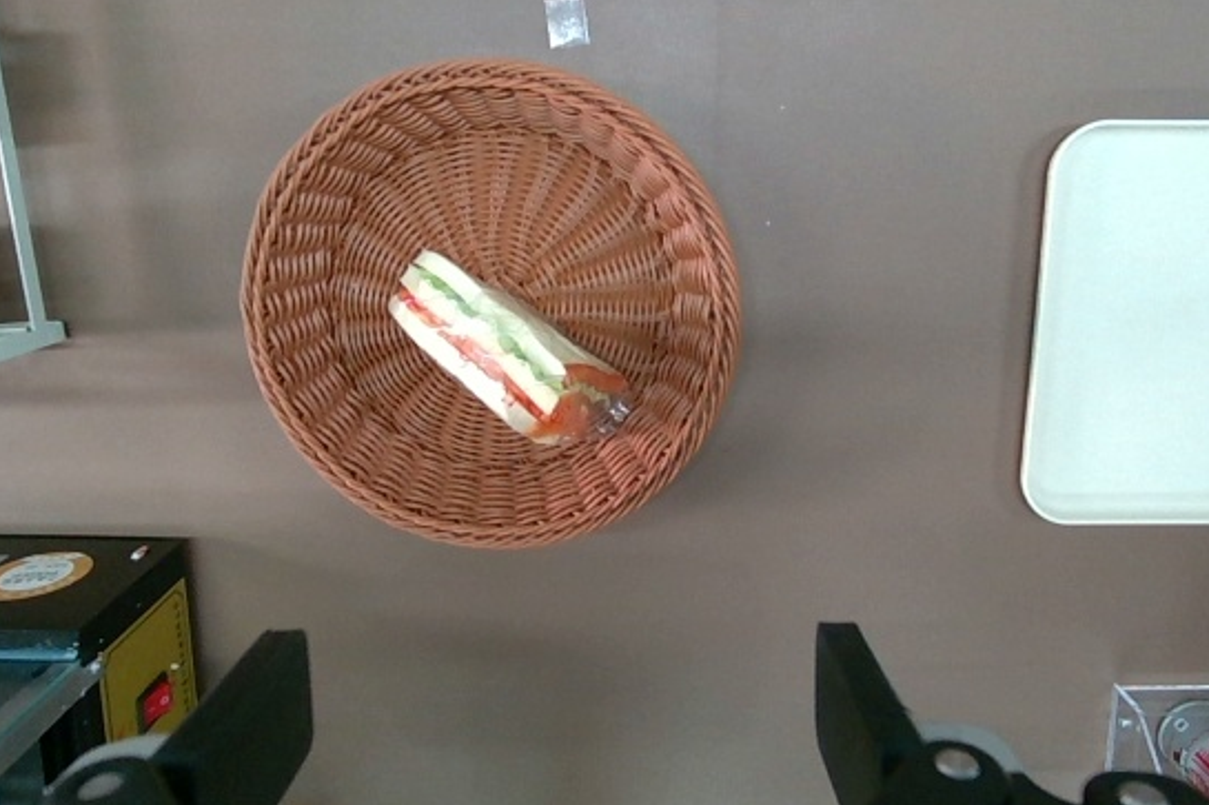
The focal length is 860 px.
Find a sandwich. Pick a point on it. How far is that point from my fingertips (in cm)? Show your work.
Where the fingertips would meet: at (557, 598), depth ≈ 16.3 cm
Sandwich: at (502, 349), depth ≈ 46.4 cm
Forward = object depth − fingertip depth = 46.4 − 16.3 = 30.1 cm
Right of the fingertips ≈ -5.2 cm
Down from the fingertips ≈ -3.8 cm
Distance = √(forward² + right² + down²) = √(30.1² + (-5.2)² + (-3.8)²) = 30.8 cm
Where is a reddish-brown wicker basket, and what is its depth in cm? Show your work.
Pixel: (347, 220)
Edges: (314, 126), (670, 482)
Apparent size = √((670 − 314)² + (482 − 126)²) = 503 px
Real size ≈ 29.5 cm
Depth = focal length × real size / apparent size = 860 × 29.5 / 503 = 50.4 cm
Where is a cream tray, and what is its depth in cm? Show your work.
Pixel: (1194, 333)
Edges: (1171, 120), (1171, 524)
Apparent size = 524 − 120 = 404 px
Real size ≈ 26.5 cm
Depth = focal length × real size / apparent size = 860 × 26.5 / 404 = 56.4 cm
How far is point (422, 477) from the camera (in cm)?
55.2
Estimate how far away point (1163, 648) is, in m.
0.593
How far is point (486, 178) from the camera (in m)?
0.531
